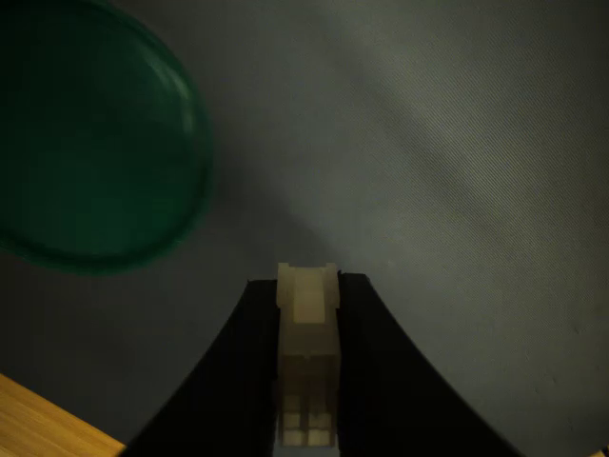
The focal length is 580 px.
point (540, 102) camera distance: 19 cm
viewer distance to point (421, 273): 21 cm
distance camera to point (479, 148): 19 cm
